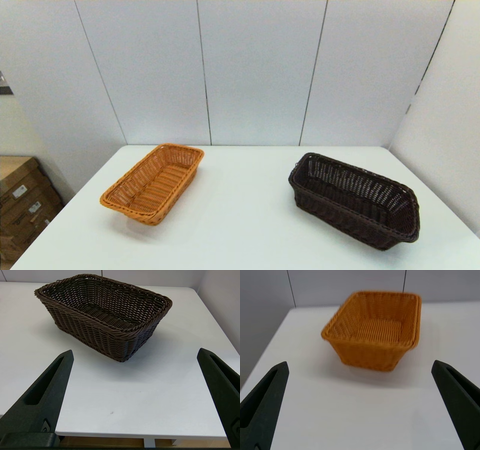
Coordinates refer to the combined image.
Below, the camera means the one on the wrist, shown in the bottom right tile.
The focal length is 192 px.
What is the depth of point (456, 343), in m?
0.502
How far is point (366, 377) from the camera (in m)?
0.419
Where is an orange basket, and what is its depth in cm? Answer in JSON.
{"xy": [374, 329], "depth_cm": 56.5}
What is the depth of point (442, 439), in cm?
30.1
